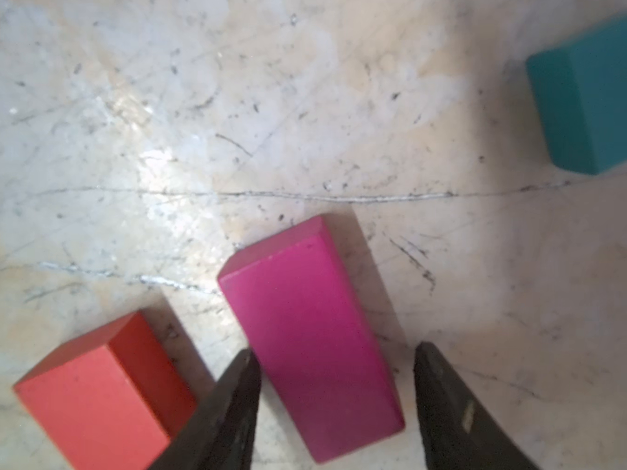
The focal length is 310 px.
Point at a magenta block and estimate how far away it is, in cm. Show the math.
Location: (286, 286)
Edges: (262, 366), (366, 320)
Apparent size = sqrt((366 - 262)^2 + (366 - 320)^2) = 114 px
Actual size ≈ 2.9 cm
Depth = focal length * actual size / apparent size = 310 * 2.9 / 114 = 7.9 cm
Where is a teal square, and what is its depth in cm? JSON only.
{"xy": [623, 84], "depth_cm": 7.3}
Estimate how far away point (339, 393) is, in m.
0.082
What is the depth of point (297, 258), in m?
0.074
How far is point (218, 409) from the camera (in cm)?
7.0
